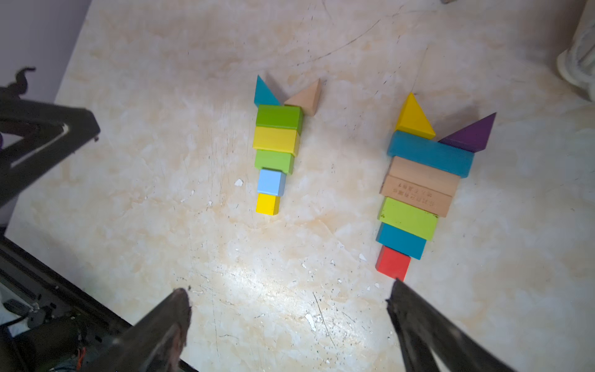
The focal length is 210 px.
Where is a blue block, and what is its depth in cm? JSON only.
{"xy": [438, 155], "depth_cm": 25.3}
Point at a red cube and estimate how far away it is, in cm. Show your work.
Position in the image: (393, 261)
Edges: (387, 275), (398, 252)
Span in the image = sqrt((398 - 387)**2 + (275 - 252)**2) = 25 px
Physical span ~ 3.0 cm
Distance = focal length * physical span / span in the image = 210 * 3.0 / 25 = 25.2 cm
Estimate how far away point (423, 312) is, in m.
0.076
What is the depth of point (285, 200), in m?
0.302
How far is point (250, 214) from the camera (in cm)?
31.1
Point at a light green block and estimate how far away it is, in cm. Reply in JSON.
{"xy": [416, 221], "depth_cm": 25.1}
